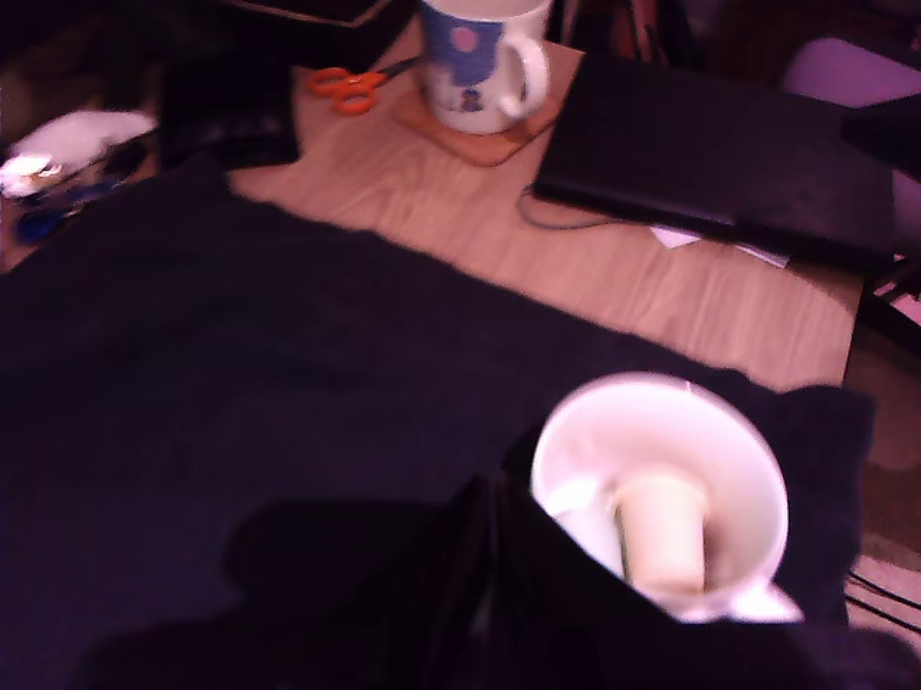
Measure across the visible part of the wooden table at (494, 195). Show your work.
Real span ≈ 36.0 cm
Opposite edges: (298, 123), (852, 326)
Apparent span = √((852 − 298)² + (326 − 123)²) = 590 px
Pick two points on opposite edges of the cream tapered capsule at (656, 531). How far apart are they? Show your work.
Real span ≈ 3.0 cm
Opposite edges: (619, 531), (702, 531)
Apparent span = 702 − 619 = 83 px
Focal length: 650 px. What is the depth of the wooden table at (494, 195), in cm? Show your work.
Depth = focal length × real span / apparent span = 650 × 36.0 / 590 = 39.7 cm
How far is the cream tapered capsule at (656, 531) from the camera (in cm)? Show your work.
Depth = focal length × real span / apparent span = 650 × 3.0 / 83 = 23.5 cm
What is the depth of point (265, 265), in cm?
31.9
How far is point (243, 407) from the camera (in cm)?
29.8
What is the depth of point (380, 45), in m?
0.47
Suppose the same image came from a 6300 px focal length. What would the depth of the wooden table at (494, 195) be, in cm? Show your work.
Depth = focal length × real span / apparent span = 6300 × 36.0 / 590 = 384.4 cm
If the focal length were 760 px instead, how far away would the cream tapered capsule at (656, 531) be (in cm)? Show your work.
Depth = focal length × real span / apparent span = 760 × 3.0 / 83 = 27.5 cm
